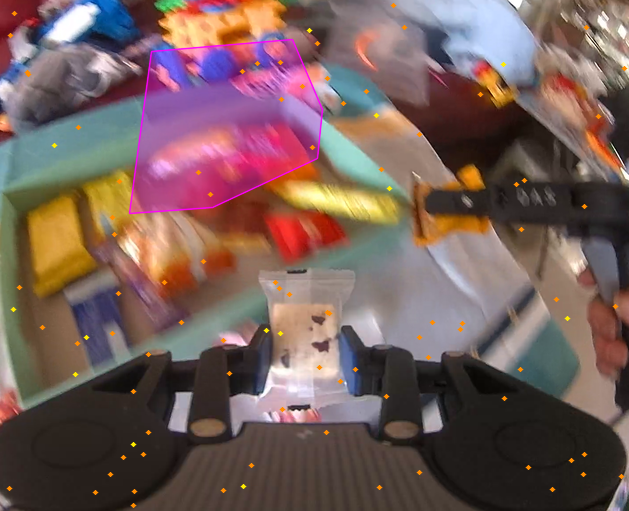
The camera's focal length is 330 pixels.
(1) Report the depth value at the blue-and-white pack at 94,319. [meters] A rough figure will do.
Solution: It's 0.22m away.
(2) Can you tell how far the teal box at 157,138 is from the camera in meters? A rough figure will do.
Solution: Roughly 0.33m.
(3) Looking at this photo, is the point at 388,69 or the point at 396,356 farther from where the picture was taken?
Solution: The point at 388,69 is deeper.
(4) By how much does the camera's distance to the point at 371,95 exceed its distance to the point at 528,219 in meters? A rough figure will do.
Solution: The point at 371,95 sits 0.35m further back.
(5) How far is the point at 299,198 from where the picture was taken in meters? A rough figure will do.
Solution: About 0.34m.
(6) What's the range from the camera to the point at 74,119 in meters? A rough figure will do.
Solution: Roughly 0.38m.
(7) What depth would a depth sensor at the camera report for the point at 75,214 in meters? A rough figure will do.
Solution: About 0.27m from the camera.
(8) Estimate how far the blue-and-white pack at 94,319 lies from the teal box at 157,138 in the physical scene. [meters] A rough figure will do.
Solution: About 0.21m.
